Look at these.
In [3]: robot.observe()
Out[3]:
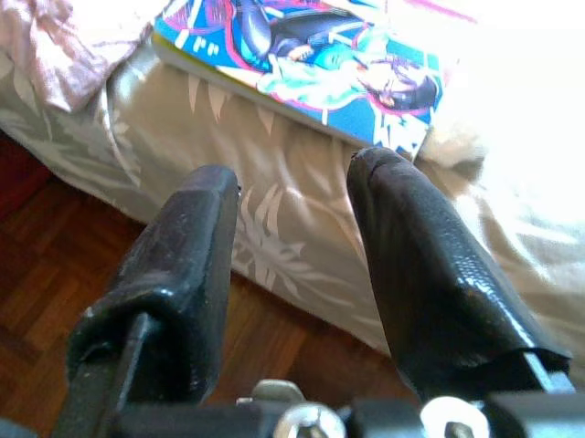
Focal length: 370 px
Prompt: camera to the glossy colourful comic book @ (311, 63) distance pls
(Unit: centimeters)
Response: 26.8

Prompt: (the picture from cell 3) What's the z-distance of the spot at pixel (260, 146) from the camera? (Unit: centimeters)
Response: 27.4

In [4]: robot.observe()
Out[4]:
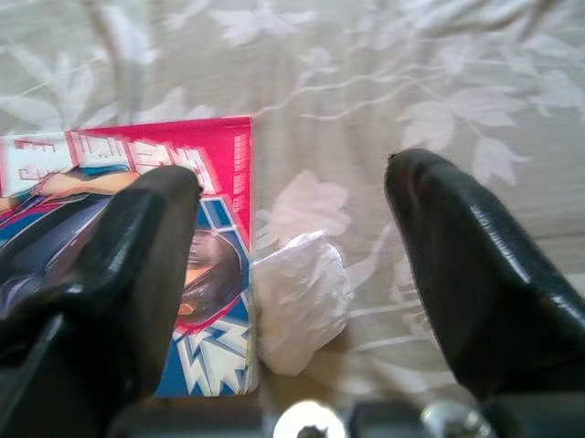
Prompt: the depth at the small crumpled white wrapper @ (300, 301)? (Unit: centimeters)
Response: 16.7

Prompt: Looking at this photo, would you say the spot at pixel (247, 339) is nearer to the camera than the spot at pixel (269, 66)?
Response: Yep.

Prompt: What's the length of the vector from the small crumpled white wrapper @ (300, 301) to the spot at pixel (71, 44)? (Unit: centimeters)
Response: 23.5

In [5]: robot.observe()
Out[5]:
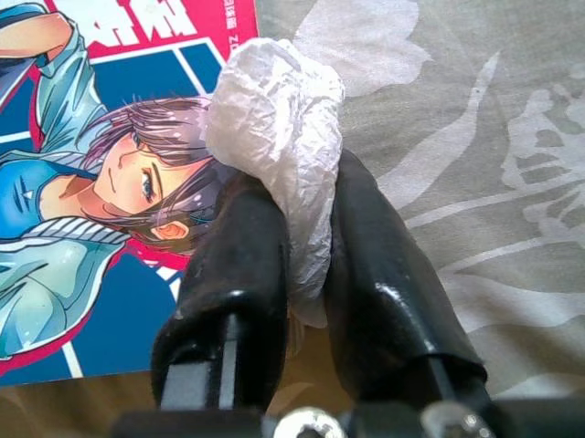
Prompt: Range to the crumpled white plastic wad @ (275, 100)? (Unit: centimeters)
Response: 7.0

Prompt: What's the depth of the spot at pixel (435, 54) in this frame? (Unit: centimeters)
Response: 11.8

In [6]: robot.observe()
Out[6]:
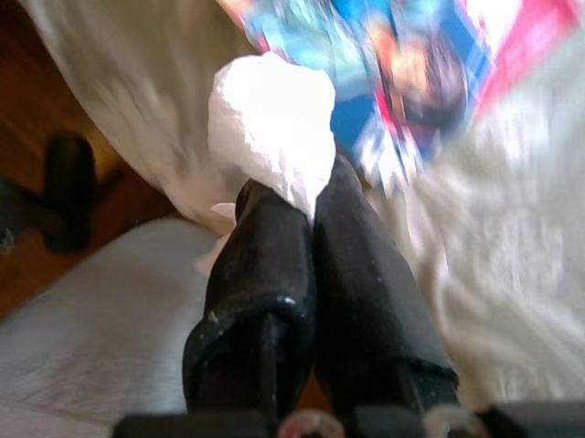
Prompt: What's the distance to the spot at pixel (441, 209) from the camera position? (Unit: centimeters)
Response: 20.4

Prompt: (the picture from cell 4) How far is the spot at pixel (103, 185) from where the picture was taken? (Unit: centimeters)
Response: 18.9

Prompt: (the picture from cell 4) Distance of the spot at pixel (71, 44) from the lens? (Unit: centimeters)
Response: 25.0

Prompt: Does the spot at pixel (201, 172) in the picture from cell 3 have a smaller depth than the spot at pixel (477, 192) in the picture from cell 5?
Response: Yep.

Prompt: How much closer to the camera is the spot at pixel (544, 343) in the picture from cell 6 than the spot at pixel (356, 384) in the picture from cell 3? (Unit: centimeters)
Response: 36.6

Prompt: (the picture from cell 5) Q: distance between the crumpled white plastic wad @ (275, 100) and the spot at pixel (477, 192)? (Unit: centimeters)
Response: 7.8

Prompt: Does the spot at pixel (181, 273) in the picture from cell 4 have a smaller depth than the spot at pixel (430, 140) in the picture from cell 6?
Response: Yep.

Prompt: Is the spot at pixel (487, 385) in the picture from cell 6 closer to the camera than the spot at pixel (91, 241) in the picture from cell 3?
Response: Yep.

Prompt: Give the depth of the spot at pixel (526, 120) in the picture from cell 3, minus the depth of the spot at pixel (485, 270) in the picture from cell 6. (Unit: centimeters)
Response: 4.4

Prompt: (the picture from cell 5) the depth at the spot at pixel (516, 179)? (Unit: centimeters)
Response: 11.4

